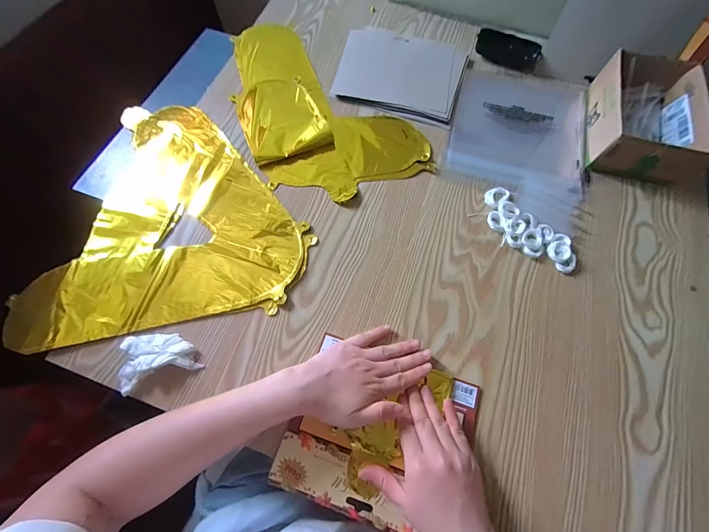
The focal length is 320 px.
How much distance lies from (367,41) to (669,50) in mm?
496

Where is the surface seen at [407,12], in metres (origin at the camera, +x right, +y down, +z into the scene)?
(0.107, -0.509, 0.646)

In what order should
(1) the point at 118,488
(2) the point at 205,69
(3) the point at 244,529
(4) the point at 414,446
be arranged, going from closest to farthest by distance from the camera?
(1) the point at 118,488 → (4) the point at 414,446 → (3) the point at 244,529 → (2) the point at 205,69

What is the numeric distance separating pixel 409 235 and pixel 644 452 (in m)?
0.360

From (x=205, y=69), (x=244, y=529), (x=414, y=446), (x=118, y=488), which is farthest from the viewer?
(x=205, y=69)

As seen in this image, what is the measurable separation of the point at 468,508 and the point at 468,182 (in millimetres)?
405

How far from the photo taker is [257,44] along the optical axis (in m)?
0.599

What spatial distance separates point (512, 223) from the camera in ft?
1.476

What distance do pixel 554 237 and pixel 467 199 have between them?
0.129 m

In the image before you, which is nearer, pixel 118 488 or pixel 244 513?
pixel 118 488

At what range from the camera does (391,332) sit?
0.398 meters

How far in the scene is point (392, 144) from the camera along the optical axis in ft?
1.676

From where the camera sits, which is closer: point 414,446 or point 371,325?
point 414,446

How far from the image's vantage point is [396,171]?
19.54 inches

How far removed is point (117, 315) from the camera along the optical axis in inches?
15.70

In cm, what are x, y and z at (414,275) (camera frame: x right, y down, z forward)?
(8.0, 1.2, 43.0)

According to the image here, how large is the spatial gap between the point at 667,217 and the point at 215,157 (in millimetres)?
680

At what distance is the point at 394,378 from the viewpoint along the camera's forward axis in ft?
1.176

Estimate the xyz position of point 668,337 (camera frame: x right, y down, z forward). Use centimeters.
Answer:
(39.6, 9.0, 40.4)

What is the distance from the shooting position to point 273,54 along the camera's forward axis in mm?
589

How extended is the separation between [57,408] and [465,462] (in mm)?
1003

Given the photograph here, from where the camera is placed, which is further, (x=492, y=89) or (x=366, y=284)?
(x=492, y=89)

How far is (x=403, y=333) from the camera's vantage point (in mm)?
399
